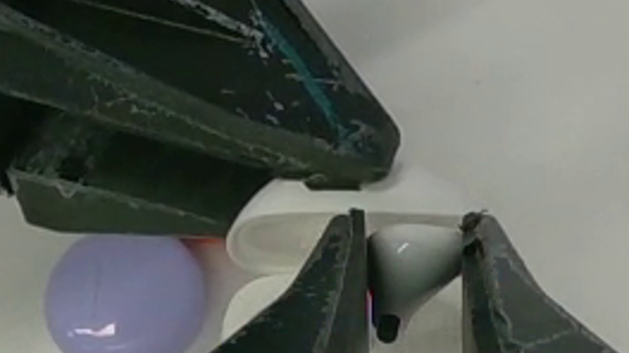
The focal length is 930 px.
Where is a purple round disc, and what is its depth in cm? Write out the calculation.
Location: (127, 308)
Opposite edges: (46, 305), (206, 305)
Span in pixels = 206 - 46 = 160 px
True span ≈ 4.8 cm
Depth = focal length · true span / span in pixels = 930 · 4.8 / 160 = 27.9 cm
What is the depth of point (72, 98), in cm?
16.0
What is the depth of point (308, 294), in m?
0.107
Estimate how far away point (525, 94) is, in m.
0.363
